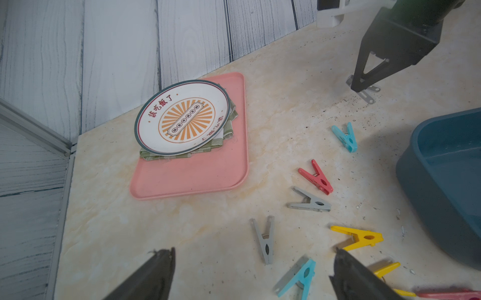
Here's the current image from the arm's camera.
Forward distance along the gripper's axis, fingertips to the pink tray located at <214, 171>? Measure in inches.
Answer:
7.5
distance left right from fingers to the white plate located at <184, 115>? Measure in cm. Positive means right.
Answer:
-13.1
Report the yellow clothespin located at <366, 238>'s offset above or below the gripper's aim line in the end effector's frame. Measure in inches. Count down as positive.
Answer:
3.5
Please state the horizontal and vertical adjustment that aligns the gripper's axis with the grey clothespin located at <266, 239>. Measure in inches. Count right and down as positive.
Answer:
1.0, 3.9
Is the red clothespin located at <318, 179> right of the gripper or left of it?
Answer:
right
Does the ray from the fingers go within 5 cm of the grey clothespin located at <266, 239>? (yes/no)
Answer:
no
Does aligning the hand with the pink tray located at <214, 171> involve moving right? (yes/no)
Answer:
no
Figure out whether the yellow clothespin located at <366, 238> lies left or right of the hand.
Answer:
right
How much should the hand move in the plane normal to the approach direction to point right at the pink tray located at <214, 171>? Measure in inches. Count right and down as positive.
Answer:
-2.1, 2.6
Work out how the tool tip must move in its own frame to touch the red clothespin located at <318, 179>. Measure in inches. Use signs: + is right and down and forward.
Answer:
4.2, 2.0, 5.7
